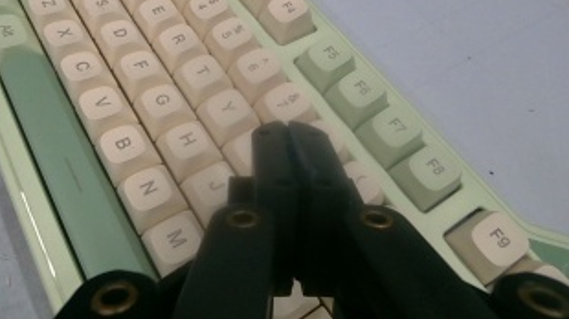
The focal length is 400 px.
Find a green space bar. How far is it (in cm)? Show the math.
Position in the image: (103, 239)
Endpoints: (42, 179), (94, 156)
Size in pixels = sqrt((94 - 42)^2 + (179 - 156)^2) = 57 px
Real size ≈ 1.7 cm
Distance = focal length * real size / size in pixels = 400 * 1.7 / 57 = 11.9 cm
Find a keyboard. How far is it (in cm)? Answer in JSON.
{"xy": [145, 43], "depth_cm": 15.8}
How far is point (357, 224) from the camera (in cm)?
7.2
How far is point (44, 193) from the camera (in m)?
0.129
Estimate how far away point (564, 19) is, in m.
0.248
